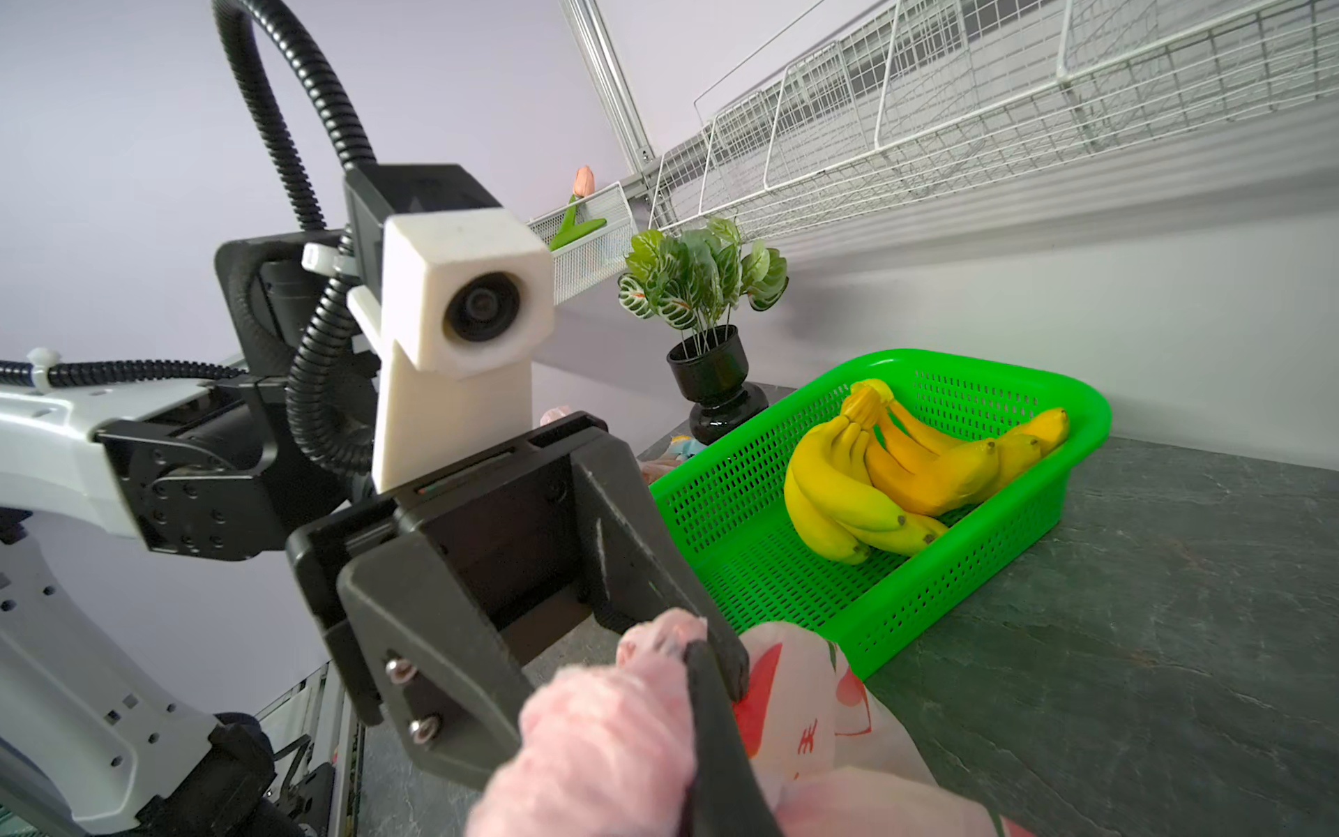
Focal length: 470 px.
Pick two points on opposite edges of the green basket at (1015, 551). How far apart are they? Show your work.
Actual span ≈ 25.6 cm
Opposite edges: (823, 375), (973, 592)
Span in the image = sqrt((973 - 823)^2 + (592 - 375)^2) = 264 px
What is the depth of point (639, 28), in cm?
67.5
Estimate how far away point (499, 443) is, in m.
0.154
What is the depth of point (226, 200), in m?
0.553
